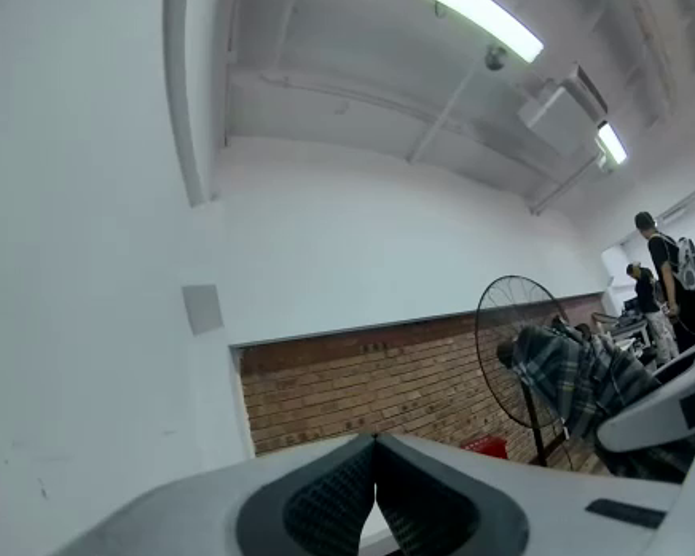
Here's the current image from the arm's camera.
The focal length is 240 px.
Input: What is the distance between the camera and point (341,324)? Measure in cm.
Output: around 132.5 cm
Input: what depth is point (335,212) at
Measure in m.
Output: around 1.735 m
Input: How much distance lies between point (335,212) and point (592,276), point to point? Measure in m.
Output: around 4.731 m
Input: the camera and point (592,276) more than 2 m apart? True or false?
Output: true
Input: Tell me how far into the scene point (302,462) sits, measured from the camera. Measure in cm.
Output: around 7.2 cm
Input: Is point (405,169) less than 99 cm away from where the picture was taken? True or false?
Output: false
